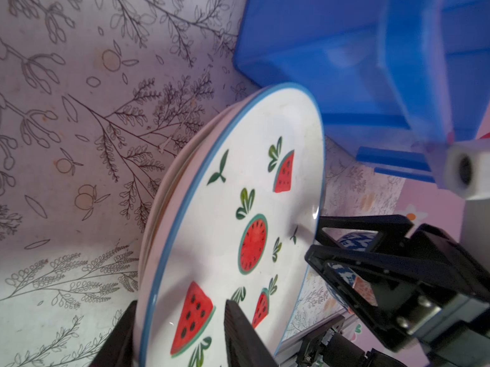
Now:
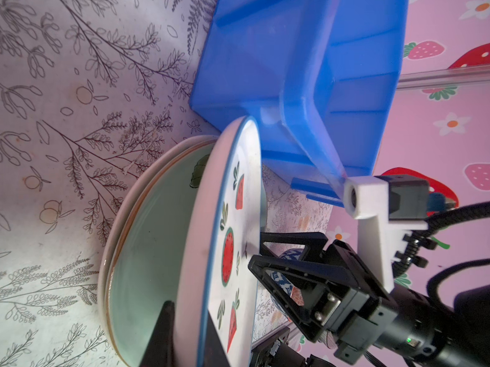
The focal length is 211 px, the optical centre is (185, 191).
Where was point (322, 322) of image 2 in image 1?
[409, 331]
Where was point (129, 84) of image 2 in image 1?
[161, 43]
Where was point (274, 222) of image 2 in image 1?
[332, 202]
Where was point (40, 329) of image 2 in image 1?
[85, 315]
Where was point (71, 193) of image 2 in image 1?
[105, 176]
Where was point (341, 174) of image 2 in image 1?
[447, 137]
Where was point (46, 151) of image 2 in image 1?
[75, 130]
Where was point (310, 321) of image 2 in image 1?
[390, 327]
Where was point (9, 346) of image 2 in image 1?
[58, 330]
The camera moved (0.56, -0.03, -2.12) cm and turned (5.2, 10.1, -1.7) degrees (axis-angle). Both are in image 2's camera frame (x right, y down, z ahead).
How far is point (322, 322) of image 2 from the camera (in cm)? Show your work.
Same point in image 1: (409, 331)
Lens distortion: small, but non-square pixels can throw off triangulation
Depth ≈ 17.9 cm
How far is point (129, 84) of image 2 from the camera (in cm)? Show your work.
Same point in image 1: (161, 43)
Lens distortion: small, but non-square pixels can throw off triangulation
Depth ≈ 14.2 cm
